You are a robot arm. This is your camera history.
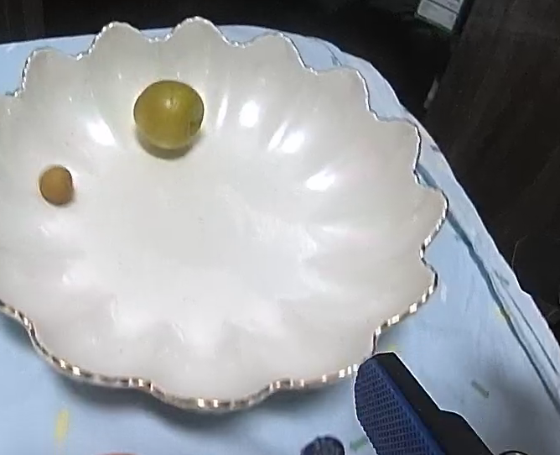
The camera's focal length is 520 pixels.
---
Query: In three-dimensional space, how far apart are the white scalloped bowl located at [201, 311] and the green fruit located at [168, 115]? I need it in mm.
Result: 133 millimeters
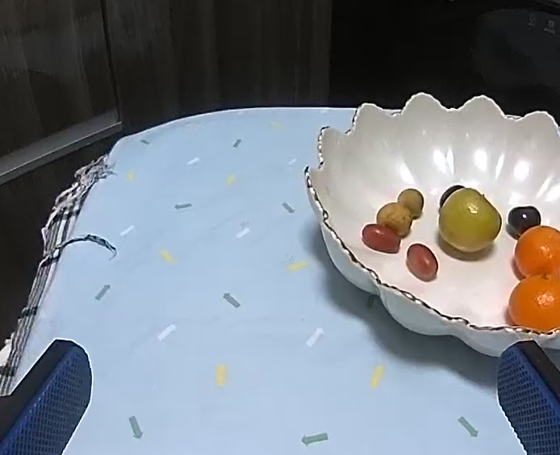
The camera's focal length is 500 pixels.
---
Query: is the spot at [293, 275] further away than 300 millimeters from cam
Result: yes
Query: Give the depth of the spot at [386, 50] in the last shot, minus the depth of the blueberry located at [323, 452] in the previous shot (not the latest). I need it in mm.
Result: 516 millimeters
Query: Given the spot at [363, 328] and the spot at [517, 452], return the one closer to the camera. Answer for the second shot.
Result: the spot at [517, 452]
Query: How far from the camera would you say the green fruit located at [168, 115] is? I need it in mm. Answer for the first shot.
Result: 330 millimeters
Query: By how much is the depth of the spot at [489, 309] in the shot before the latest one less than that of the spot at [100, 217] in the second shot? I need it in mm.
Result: 68 millimeters
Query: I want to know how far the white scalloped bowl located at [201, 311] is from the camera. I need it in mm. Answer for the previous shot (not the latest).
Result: 285 millimeters
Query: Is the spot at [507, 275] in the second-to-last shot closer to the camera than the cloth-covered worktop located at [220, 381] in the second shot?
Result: no
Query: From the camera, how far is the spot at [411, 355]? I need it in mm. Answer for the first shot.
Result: 305 millimeters
